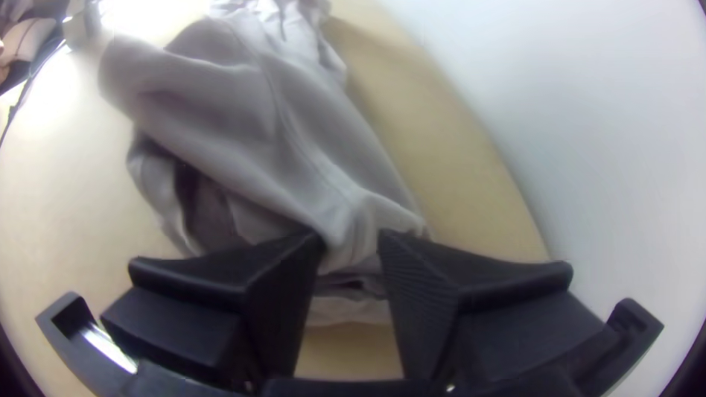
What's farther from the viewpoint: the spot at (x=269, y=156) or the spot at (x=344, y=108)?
The spot at (x=344, y=108) is further away.
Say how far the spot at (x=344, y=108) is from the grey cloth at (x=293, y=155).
About 4.6 centimetres.
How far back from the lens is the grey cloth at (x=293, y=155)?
That's 12.4 centimetres.
